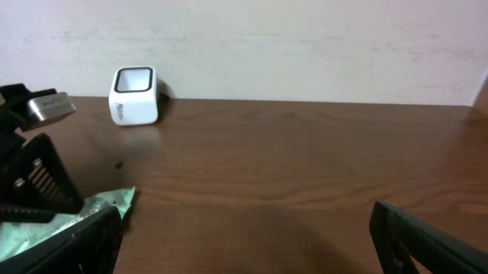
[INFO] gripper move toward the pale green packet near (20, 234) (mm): left: 232, down: 130, forward: 117
